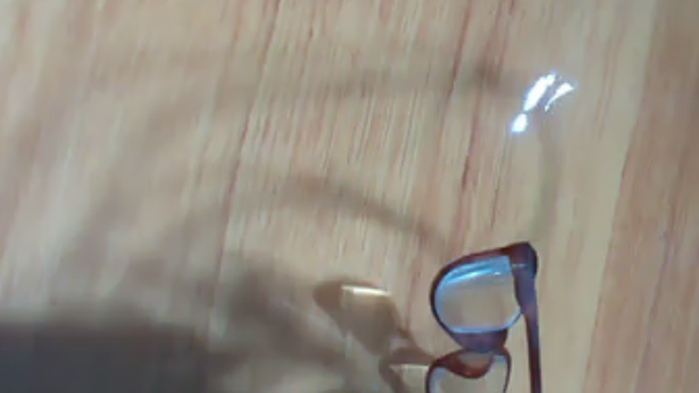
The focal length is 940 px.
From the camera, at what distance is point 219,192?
30.1cm

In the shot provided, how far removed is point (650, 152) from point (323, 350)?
19.9 cm

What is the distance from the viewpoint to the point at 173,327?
28.5 centimetres

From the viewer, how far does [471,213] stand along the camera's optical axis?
1.181 feet

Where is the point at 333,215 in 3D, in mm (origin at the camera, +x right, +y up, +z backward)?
(-5, -6, -324)

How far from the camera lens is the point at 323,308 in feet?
1.037

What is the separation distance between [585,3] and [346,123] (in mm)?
147

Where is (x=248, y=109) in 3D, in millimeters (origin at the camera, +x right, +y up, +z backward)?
(-33, 29, -311)

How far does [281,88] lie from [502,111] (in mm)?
102

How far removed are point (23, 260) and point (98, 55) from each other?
0.065 meters

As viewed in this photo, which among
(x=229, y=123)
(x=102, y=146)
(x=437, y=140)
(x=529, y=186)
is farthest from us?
(x=529, y=186)

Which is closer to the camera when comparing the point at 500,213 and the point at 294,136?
the point at 294,136

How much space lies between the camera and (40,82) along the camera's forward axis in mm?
273

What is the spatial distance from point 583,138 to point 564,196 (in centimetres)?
3.0

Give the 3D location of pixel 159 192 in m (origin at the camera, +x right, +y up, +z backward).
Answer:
(-0.058, 0.001, -0.289)

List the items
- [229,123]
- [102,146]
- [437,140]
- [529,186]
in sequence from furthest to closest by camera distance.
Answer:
1. [529,186]
2. [437,140]
3. [229,123]
4. [102,146]

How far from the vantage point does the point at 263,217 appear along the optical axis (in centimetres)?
30.8

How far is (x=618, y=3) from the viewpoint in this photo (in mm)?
429

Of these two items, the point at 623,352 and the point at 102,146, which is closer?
the point at 102,146

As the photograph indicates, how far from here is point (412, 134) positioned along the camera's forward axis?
34.9cm

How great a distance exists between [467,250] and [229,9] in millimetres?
125

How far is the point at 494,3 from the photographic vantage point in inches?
15.11
